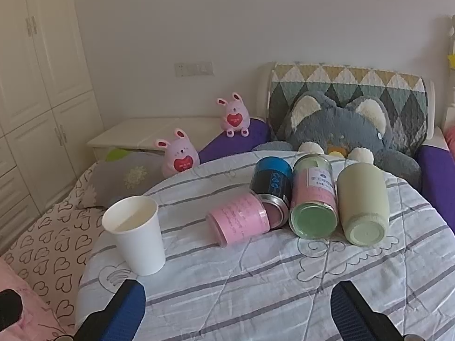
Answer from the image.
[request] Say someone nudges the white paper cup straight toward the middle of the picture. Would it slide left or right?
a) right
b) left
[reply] a
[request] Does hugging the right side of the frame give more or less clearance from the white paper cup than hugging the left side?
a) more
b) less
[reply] a
